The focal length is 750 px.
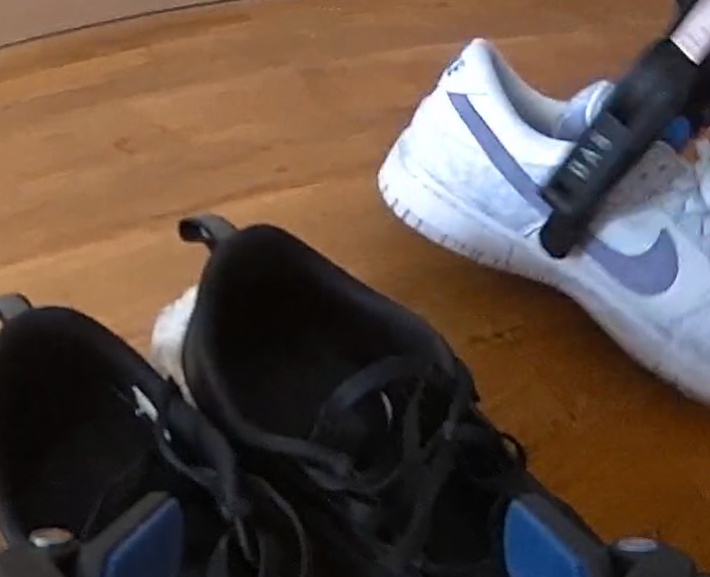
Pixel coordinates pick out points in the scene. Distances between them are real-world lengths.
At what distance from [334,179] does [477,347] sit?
0.146 meters

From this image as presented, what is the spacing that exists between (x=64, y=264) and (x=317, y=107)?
21.8 cm

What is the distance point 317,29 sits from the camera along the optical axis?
1.971ft

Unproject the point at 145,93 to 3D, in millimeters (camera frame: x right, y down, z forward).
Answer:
(-150, -142, 509)

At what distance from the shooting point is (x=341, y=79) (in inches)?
21.60

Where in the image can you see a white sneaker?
(679,285)

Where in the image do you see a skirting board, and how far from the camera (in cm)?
(47, 5), 53.9 cm

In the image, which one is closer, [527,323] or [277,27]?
[527,323]

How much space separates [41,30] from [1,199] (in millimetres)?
209

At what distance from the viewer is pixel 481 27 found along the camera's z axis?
647 mm

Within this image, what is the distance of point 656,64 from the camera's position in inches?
9.96

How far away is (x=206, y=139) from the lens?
480 millimetres

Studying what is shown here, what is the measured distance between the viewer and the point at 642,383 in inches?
15.58

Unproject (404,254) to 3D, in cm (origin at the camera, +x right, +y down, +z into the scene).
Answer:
(2.9, -2.0, 43.1)

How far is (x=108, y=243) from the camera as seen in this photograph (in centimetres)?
40.6

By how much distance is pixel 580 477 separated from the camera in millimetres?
350

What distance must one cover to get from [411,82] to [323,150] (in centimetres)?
12.0
